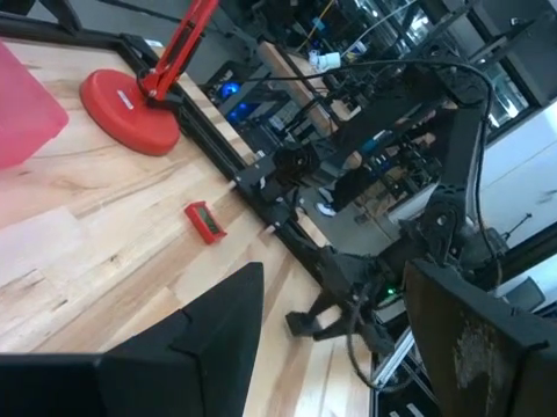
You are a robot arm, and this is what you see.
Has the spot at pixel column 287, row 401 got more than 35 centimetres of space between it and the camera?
Yes
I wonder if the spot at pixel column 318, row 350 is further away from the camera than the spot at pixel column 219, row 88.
No
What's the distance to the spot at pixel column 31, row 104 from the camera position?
Roughly 38.4 centimetres
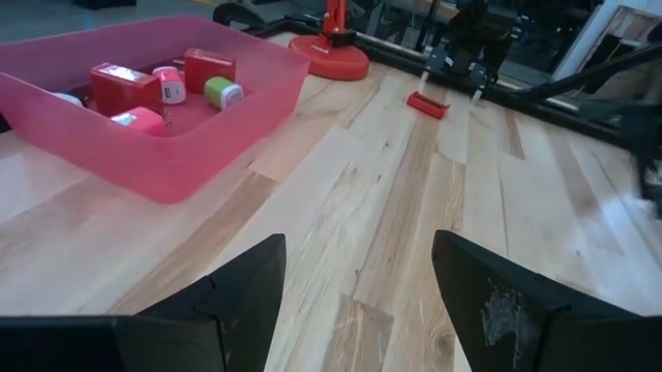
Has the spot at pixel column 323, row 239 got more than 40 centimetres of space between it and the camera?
No
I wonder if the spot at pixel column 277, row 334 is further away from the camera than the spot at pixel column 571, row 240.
No
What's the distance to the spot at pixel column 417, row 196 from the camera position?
Roughly 35.6 centimetres
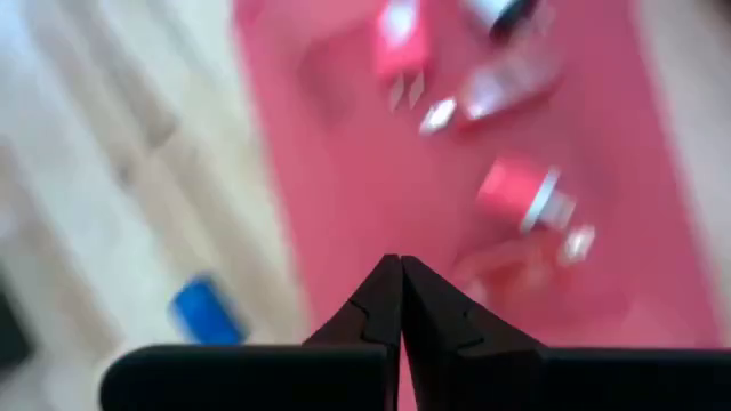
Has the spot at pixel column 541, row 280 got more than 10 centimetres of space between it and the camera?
Yes
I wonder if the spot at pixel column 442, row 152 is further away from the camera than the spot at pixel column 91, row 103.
No
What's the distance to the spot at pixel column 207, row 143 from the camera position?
Roughly 29.4 centimetres
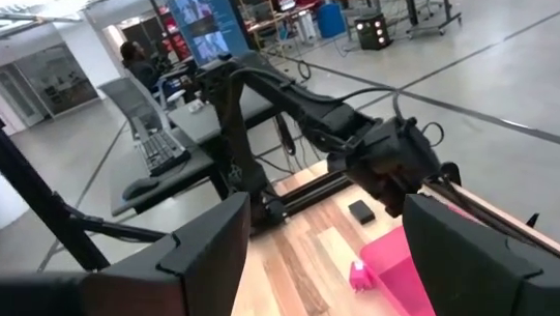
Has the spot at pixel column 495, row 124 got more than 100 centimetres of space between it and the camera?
Yes
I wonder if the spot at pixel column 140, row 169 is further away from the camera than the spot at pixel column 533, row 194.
No
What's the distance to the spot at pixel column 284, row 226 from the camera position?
Roughly 82.0 centimetres
